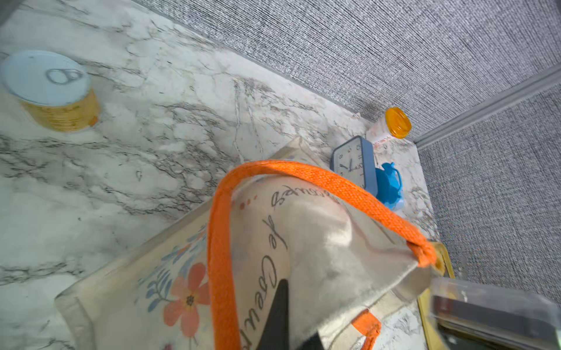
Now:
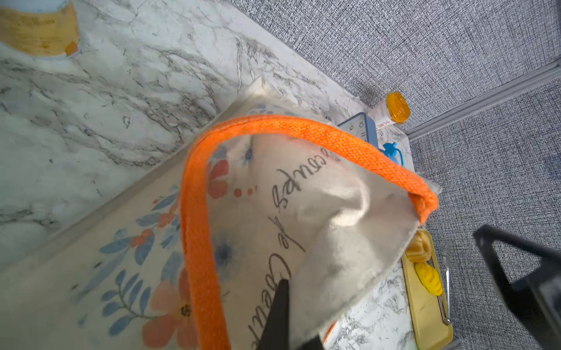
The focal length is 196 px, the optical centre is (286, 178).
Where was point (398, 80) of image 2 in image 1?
[398, 93]
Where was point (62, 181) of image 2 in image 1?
[89, 235]
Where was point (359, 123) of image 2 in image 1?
[356, 146]
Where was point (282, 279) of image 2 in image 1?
moved
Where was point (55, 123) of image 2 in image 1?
[82, 186]
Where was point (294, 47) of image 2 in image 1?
[290, 76]
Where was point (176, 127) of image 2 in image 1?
[181, 173]
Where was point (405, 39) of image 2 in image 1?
[399, 57]
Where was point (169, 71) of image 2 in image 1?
[174, 124]
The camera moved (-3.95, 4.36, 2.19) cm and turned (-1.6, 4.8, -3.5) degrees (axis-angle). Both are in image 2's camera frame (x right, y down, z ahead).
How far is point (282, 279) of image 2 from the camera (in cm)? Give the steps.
In image 1: it moved, so can't triangulate
Depth ≈ 9.4 cm
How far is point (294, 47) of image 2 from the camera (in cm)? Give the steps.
In image 1: (290, 76)
Lens distortion: small, but non-square pixels can throw off triangulation
Depth ≈ 54.2 cm
